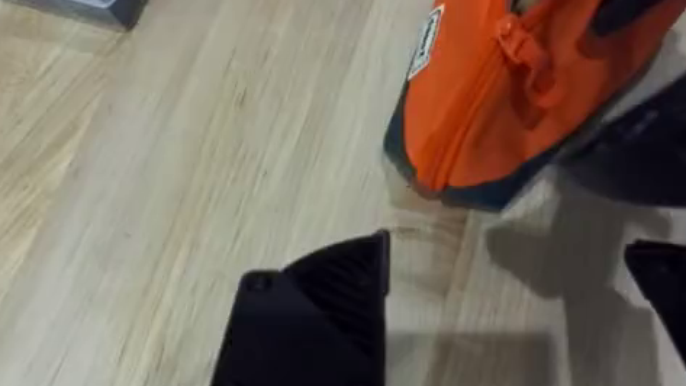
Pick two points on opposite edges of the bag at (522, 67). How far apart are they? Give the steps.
Actual size: about 8.8 cm
Opposite edges: (425, 28), (605, 101)
Size in the image = sqrt((605 - 425)^2 + (101 - 28)^2) = 194 px
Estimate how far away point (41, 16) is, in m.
0.337
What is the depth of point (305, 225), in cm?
29.3
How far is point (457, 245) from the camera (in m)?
0.288
